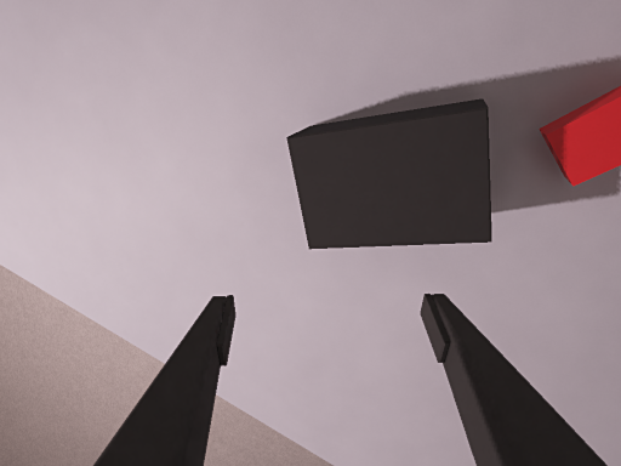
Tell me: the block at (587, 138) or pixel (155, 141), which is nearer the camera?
block at (587, 138)
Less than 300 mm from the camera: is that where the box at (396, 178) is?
yes
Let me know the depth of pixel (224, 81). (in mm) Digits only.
246
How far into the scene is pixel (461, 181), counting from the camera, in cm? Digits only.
18.5
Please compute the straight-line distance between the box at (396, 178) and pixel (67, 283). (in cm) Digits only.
32.8
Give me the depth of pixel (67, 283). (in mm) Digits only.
370
